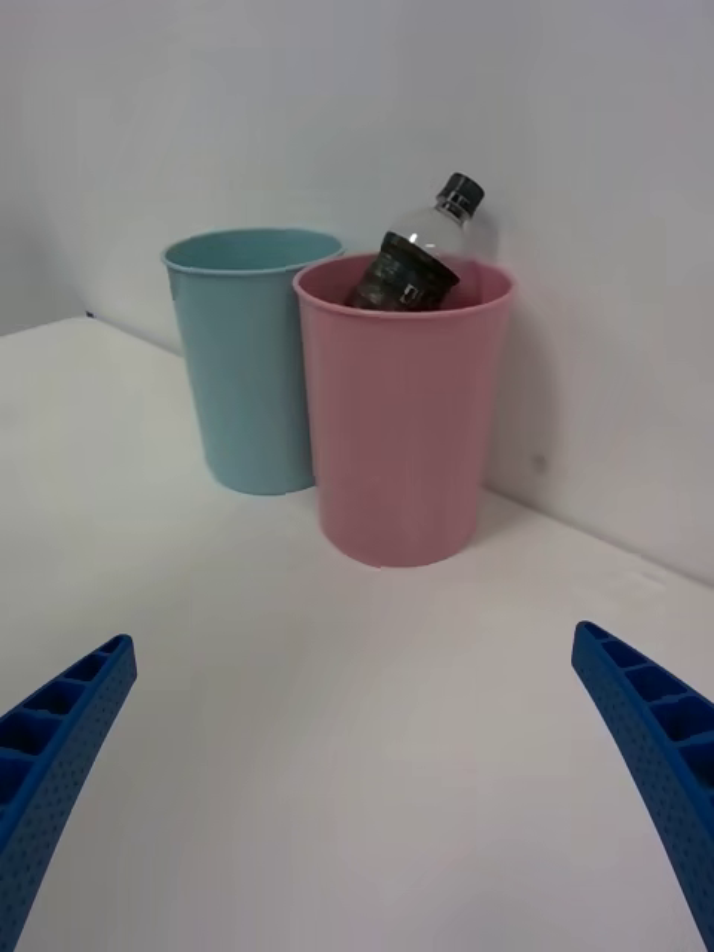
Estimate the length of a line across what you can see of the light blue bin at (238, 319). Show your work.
Real span ≈ 26.5 cm
Opposite edges: (252, 229), (252, 493)
Apparent span = 493 - 229 = 264 px
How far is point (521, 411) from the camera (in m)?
0.53
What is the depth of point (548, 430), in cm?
52.2
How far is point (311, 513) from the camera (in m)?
0.56
